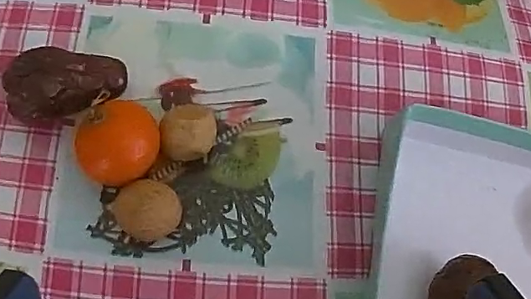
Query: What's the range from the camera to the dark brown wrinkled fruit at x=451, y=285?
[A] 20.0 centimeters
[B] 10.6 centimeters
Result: A
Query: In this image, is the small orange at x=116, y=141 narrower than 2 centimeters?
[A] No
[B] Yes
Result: A
